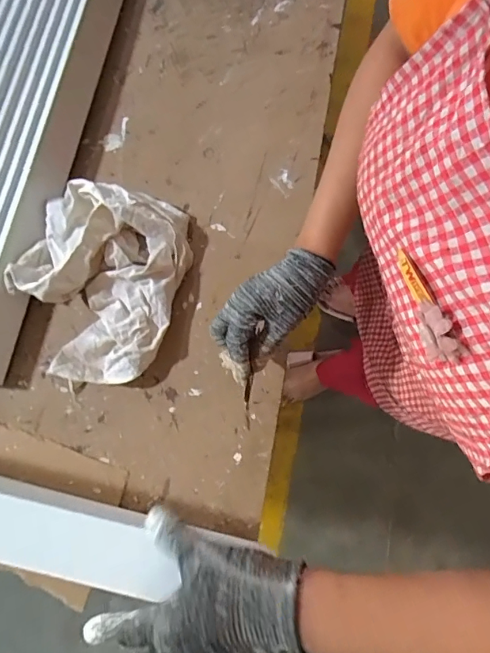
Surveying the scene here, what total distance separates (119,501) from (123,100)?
508mm

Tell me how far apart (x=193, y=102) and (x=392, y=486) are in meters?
1.157

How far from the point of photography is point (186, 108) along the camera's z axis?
1.915 feet

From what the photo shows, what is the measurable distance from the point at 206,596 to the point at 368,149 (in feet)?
1.100

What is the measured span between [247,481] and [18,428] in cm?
27.5

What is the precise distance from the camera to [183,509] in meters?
0.539

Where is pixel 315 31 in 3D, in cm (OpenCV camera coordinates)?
(10.2, -42.8, 57.1)

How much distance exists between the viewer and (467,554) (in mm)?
1200

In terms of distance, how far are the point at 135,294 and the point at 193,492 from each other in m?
0.232

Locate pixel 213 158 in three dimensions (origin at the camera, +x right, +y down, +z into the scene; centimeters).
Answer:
(-4.1, -22.8, 56.9)

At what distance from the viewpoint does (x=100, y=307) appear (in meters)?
0.558

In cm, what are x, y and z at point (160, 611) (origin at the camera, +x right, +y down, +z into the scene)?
(-5.8, 20.1, 36.9)

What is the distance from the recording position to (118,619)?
386 mm

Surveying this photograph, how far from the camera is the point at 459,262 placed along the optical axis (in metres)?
0.213

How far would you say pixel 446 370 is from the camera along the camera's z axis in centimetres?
24.8

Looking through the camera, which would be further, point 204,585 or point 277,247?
point 277,247

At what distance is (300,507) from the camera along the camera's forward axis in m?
1.340

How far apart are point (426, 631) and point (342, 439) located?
3.401 ft

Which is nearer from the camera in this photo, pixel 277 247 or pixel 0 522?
pixel 0 522

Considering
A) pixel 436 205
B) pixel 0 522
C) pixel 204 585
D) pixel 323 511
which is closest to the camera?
pixel 436 205

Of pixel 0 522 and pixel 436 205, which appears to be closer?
pixel 436 205

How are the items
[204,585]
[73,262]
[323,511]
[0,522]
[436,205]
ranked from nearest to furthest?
1. [436,205]
2. [204,585]
3. [0,522]
4. [73,262]
5. [323,511]

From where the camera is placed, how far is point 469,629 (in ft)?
1.078
